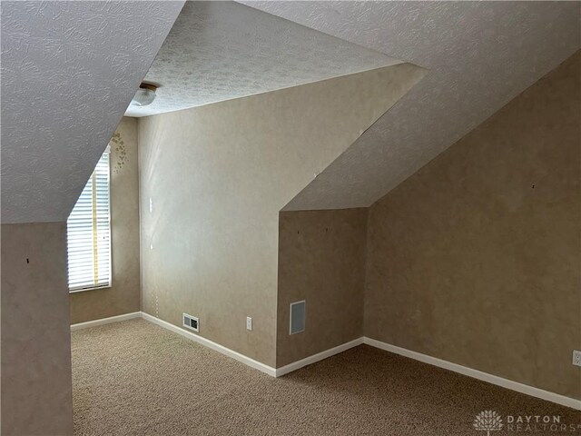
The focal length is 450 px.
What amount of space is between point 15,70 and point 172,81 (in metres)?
1.85

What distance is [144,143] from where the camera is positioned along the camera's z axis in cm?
509

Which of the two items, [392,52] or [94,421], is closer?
[392,52]

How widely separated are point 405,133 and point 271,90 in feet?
3.67

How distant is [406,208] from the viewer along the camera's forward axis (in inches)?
165

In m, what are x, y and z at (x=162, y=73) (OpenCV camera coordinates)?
(-0.86, -0.98, 3.06)

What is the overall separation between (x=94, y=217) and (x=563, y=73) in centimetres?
451

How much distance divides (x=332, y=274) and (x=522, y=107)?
2080 mm

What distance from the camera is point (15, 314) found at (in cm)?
232

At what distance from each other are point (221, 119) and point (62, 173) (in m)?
2.16

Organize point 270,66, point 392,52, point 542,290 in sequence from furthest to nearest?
1. point 542,290
2. point 270,66
3. point 392,52

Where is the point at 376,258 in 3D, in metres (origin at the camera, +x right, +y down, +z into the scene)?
(0.84, 0.40, 4.45)

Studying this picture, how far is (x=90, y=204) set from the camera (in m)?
4.83

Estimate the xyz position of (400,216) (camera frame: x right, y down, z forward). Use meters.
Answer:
(1.03, -0.01, 4.23)

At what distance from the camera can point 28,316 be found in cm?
237

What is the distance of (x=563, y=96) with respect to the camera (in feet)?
10.7

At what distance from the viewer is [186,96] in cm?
386

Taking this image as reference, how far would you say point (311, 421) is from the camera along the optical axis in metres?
3.06

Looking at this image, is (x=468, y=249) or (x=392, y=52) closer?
(x=392, y=52)

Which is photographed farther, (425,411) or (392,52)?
(425,411)

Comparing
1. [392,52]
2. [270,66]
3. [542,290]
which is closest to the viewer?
[392,52]

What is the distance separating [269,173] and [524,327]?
2.34 m

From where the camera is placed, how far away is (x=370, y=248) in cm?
449
